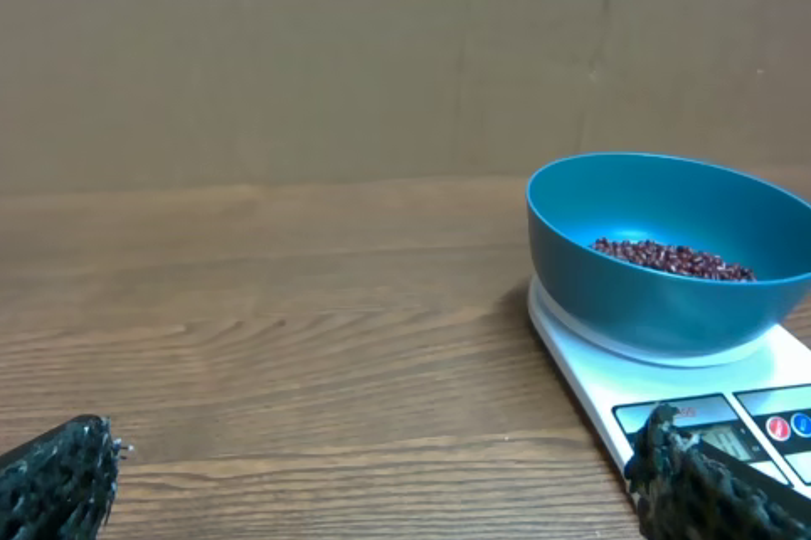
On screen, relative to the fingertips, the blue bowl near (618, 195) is higher.
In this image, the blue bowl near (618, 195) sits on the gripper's right.
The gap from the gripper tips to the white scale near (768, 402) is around 29.8 centimetres.
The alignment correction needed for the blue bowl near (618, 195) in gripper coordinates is 17.4 centimetres right and 6.7 centimetres down.
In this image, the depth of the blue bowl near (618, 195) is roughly 40.2 centimetres.
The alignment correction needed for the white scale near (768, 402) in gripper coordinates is 21.3 centimetres right and 13.3 centimetres down.
